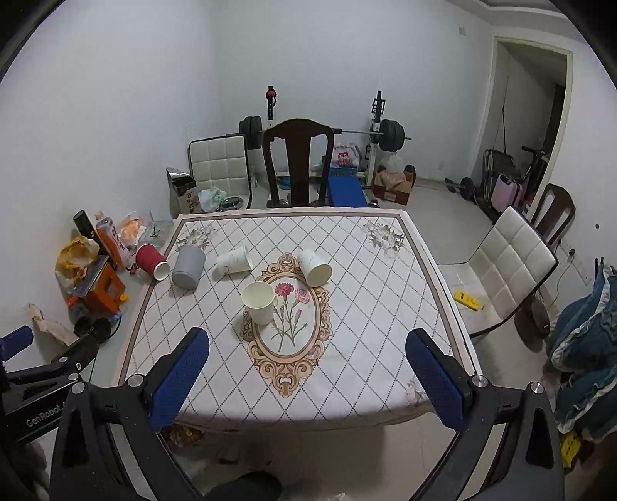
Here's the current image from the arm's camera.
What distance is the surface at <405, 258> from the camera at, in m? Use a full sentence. The surface at <405, 258> lies at roughly 0.696 m from the camera.
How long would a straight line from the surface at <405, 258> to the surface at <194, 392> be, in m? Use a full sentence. The direct distance between the surface at <405, 258> and the surface at <194, 392> works out to 0.682 m.
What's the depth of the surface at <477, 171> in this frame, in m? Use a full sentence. The range from the camera to the surface at <477, 171> is 2.379 m.
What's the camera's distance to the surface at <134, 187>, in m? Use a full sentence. Along the camera's viewing axis, the surface at <134, 187> is 0.811 m out.
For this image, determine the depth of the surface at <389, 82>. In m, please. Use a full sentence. In this image, the depth of the surface at <389, 82> is roughly 1.715 m.
